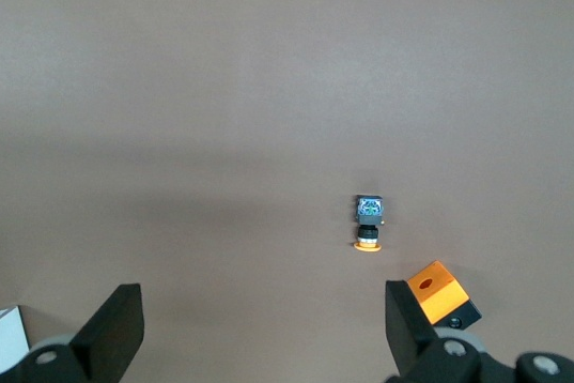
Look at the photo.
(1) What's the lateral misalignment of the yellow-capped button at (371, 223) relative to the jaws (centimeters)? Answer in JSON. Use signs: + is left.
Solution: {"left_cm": -12.8}
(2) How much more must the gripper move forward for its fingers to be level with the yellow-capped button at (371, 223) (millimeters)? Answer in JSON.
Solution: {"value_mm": 413}
